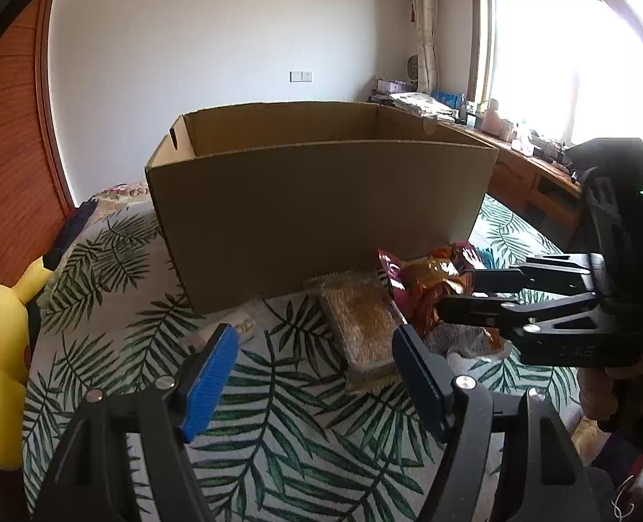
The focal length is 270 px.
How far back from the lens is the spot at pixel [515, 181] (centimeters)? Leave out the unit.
102.5
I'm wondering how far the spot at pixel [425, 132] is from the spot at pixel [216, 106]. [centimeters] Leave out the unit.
179.9
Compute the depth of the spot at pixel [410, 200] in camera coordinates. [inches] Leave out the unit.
8.0
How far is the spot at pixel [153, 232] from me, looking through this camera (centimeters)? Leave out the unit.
28.0
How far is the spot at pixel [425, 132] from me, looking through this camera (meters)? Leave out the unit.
0.304
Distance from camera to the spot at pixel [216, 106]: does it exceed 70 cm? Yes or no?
Yes
